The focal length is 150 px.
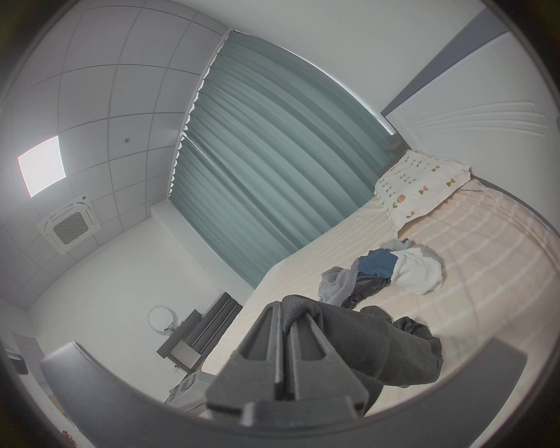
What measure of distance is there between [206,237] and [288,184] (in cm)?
220.8

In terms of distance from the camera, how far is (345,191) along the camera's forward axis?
4.869 feet

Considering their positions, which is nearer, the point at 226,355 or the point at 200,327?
the point at 226,355

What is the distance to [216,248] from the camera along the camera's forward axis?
117.63 inches

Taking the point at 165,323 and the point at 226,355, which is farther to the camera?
the point at 165,323

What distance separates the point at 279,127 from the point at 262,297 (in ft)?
5.702

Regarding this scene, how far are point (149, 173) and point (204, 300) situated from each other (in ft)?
8.455

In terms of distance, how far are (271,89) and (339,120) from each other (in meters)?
0.792

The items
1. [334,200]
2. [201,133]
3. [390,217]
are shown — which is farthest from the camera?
[201,133]

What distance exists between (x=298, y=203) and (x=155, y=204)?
10.169 ft

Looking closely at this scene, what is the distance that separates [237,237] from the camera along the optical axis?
254.8cm

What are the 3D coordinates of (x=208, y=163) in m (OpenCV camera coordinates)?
(-1.054, -0.913, 2.043)

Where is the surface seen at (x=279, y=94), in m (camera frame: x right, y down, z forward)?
(0.002, -1.346, 1.267)

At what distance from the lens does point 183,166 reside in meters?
2.319

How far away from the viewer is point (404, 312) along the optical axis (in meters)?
0.317

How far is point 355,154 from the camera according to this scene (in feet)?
4.208

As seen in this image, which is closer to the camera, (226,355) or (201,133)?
(226,355)

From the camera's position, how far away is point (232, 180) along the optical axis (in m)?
2.012

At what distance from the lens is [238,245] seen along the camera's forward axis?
2.647 meters

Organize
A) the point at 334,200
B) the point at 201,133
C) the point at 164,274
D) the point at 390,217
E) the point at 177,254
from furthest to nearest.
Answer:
the point at 177,254
the point at 164,274
the point at 201,133
the point at 334,200
the point at 390,217

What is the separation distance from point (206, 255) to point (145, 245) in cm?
139.2

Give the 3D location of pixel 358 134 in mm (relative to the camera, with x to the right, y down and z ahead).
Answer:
(742, -844, 1185)

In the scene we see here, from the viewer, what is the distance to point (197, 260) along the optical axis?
2773 mm
